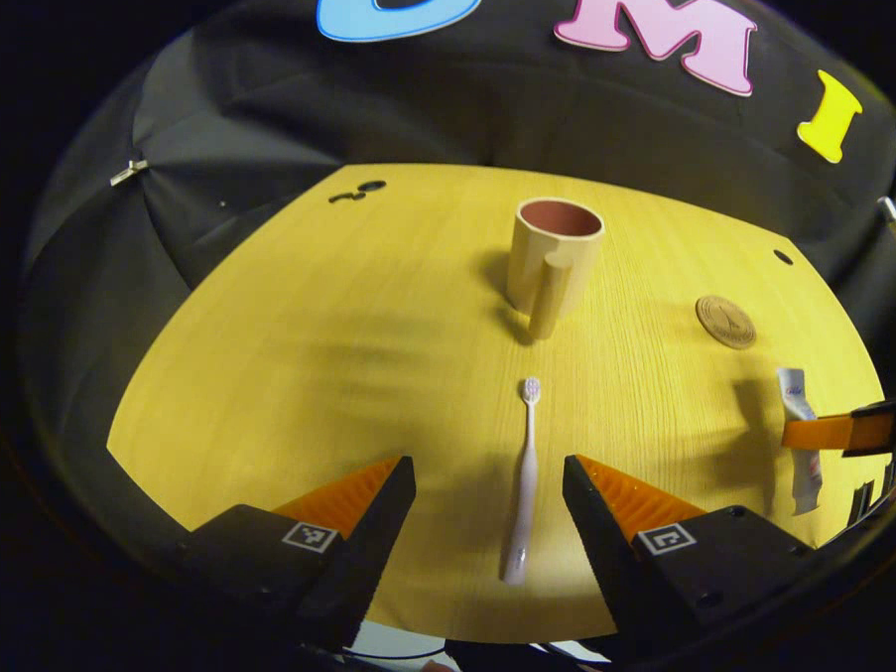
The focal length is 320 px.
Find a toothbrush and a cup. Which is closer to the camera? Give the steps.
Toothbrush: pixel (517, 561), depth ≈ 14.6 cm
Cup: pixel (557, 238), depth ≈ 22.7 cm
Comparison: 14.6 < 22.7
Answer: toothbrush
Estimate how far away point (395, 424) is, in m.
0.218
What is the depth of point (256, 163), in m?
0.449
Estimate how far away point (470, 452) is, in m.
0.207
